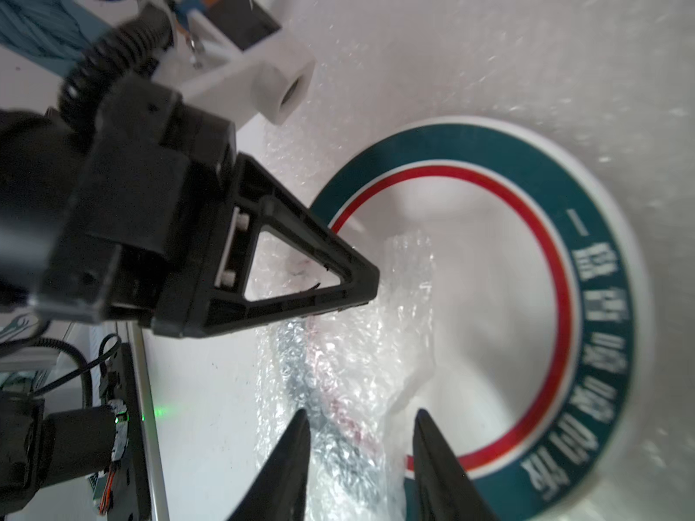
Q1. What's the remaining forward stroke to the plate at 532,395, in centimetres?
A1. The approach-axis offset between the TCP and the plate at 532,395 is 2.3 cm.

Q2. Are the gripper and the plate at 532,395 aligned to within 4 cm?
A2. nope

